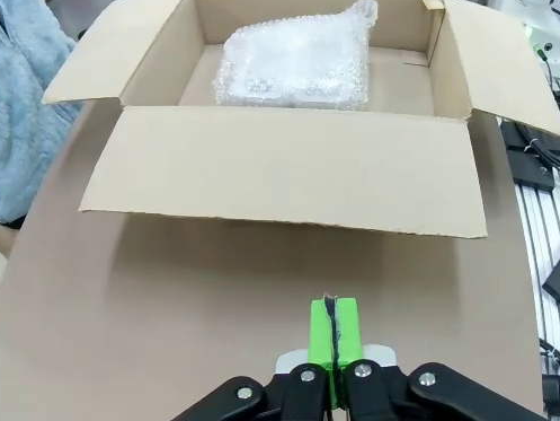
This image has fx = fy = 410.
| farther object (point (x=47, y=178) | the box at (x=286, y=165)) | point (x=47, y=178) |
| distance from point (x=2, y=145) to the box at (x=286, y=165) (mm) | 479 |
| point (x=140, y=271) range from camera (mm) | 409 |
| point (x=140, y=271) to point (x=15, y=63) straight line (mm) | 399 |
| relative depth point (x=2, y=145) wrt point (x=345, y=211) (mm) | 221 |
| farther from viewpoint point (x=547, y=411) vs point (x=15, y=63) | point (x=15, y=63) |
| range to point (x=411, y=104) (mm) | 502 |
